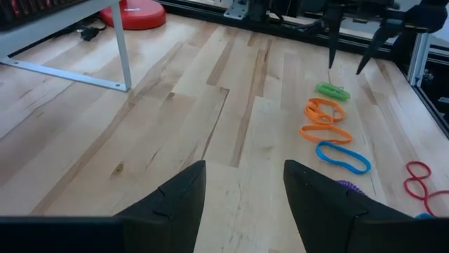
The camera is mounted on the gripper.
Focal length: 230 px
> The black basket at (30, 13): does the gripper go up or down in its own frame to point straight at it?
up
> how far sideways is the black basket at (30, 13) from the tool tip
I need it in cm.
16.0cm left
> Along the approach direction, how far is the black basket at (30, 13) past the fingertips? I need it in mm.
94mm
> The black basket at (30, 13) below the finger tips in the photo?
no
